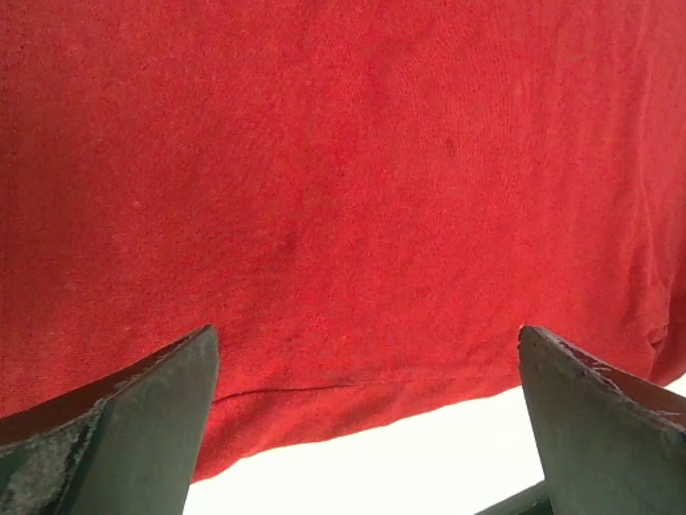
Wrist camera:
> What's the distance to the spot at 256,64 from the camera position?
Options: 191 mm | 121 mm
191 mm
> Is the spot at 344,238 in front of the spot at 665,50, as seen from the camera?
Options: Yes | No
Yes
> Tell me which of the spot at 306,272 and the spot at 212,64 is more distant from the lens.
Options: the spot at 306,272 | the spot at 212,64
the spot at 306,272
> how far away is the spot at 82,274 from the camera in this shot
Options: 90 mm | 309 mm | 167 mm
167 mm
